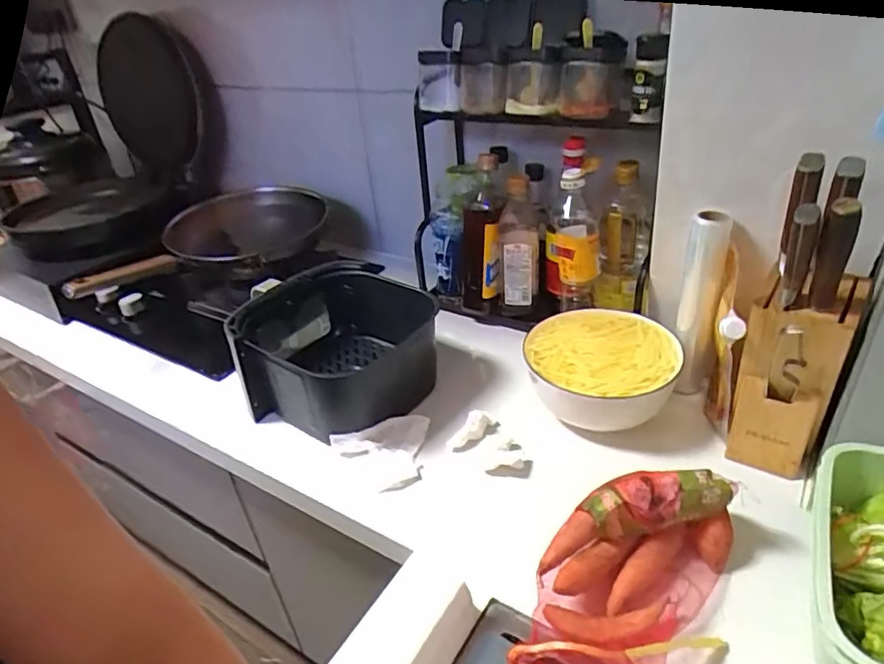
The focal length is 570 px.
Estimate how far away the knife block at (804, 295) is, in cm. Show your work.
Endpoints: (864, 158), (740, 463)
Actual span ≈ 34.4 cm
Apparent span = sqrt((864 - 740)^2 + (463 - 158)^2) = 329 px
Depth = focal length * actual span / apparent span = 570 * 34.4 / 329 = 59.6 cm
